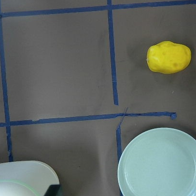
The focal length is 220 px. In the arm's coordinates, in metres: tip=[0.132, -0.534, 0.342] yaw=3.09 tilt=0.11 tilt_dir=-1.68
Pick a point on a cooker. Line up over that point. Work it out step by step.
Cooker: pixel (5, 189)
Spot straight below the gripper: (117, 134)
Offset right in the image ≈ -0.174 m
Offset up in the image ≈ -0.059 m
Image right, in the arm's axes = (cos(yaw), sin(yaw)) = (cos(3.09), sin(3.09)) = (-0.999, 0.052)
Image up, in the arm's axes = (-sin(yaw), cos(yaw)) = (-0.052, -0.999)
Move = offset right * image right + offset up * image up = -0.174 * (-0.999, 0.052) + (-0.059) * (-0.052, -0.999) = (0.177, 0.050) m
New position = tip + move = (0.132, -0.534) + (0.177, 0.050) = (0.309, -0.484) m
Distance to move = sqrt(0.177^2 + 0.050^2) = 0.184 m
Lined up before moving (within 0.02 m)? 0.184 >= 0.02, so no
